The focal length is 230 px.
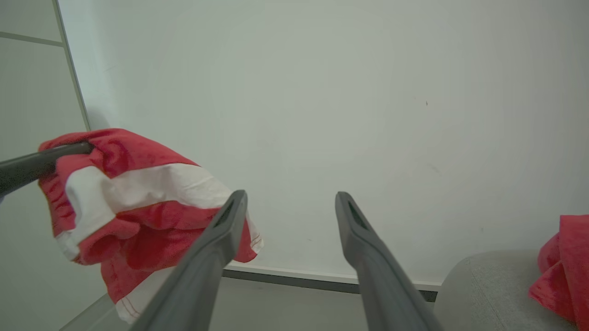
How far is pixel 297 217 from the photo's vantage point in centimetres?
74.0

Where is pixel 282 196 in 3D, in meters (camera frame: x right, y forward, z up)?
(-0.034, 0.731, -0.041)

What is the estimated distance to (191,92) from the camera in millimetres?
707

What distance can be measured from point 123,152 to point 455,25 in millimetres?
649

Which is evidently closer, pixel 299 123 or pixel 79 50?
pixel 299 123

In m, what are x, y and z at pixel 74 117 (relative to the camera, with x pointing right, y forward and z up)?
(-0.670, 0.666, 0.201)

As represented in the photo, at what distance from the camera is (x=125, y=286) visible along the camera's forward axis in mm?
220

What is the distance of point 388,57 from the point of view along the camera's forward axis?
20.64 inches

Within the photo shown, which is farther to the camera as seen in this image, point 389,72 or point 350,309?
point 350,309

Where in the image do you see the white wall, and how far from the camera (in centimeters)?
(367, 92), 56.2 centimeters

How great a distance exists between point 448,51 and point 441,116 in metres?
0.142

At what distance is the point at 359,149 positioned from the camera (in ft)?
2.014

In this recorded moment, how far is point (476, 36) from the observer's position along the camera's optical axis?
461 mm

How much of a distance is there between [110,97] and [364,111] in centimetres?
89.5

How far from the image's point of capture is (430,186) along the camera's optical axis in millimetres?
590

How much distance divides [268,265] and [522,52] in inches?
36.22

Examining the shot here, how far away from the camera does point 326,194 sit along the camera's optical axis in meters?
0.685

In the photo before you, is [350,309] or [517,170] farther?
[350,309]
